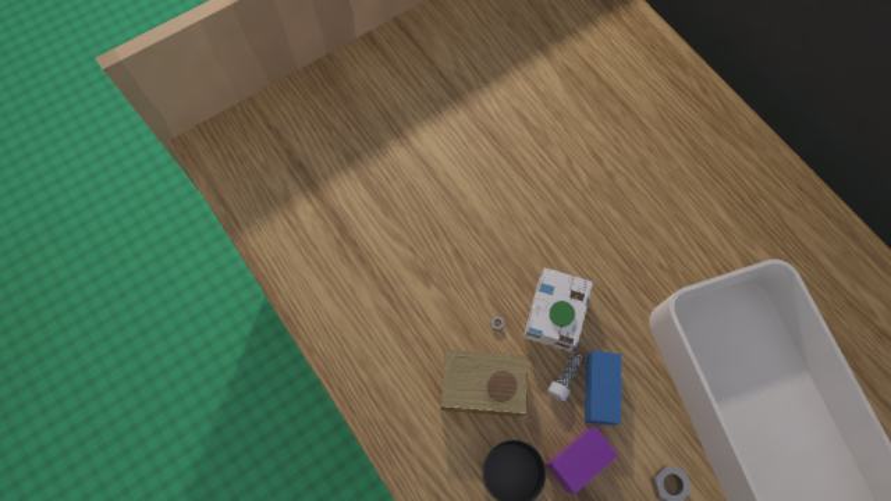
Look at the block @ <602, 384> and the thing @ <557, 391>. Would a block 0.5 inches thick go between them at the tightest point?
no
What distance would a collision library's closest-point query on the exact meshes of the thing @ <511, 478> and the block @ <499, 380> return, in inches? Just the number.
1.2
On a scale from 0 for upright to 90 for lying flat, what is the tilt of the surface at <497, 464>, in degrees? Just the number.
90
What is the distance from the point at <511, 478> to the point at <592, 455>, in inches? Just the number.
4.1
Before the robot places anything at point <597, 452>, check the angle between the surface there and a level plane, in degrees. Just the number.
0
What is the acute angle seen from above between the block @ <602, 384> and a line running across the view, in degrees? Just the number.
84
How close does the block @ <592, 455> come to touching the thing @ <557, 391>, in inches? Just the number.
1.7
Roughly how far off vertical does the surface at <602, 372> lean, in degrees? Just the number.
90
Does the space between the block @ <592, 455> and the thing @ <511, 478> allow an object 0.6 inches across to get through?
no
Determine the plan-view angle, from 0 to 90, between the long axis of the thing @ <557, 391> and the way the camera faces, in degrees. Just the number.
27
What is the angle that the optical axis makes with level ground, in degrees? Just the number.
70
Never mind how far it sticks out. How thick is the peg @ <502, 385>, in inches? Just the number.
1.4
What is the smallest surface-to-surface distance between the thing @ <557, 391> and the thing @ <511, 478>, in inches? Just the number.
2.8
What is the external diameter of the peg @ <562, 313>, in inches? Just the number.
1.3
